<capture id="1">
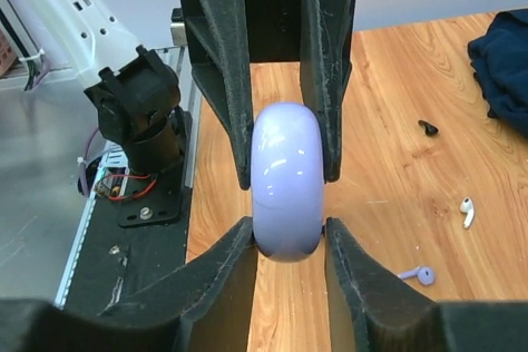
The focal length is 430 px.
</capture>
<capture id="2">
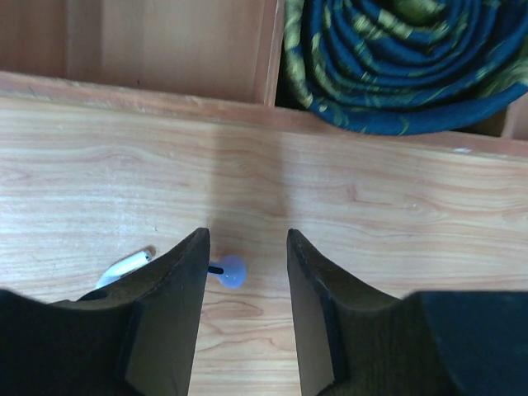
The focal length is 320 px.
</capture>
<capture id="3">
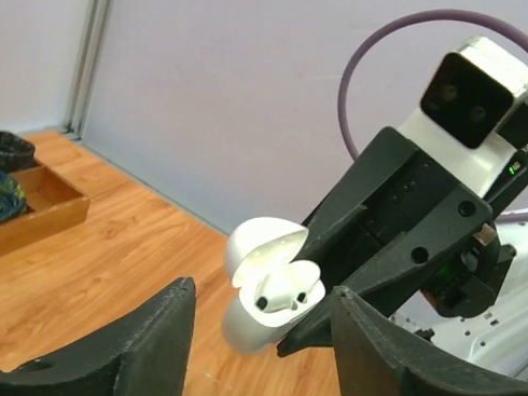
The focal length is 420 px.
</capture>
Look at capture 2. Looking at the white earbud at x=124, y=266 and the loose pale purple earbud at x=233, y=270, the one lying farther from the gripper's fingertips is the white earbud.
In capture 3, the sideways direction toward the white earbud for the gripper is right.
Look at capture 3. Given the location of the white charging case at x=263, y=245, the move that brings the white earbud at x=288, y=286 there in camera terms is 0.4 in to the left, 0.6 in up and 0.1 in back.
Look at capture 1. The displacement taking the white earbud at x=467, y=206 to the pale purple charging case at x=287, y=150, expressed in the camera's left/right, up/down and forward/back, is 6.7 in to the left, 1.7 in up and 13.4 in back.
